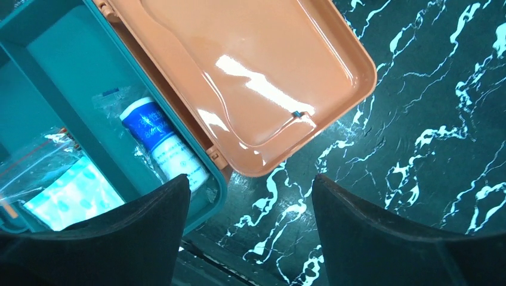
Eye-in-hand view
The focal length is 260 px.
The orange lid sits 137 millimeters from the gripper's fingertips.
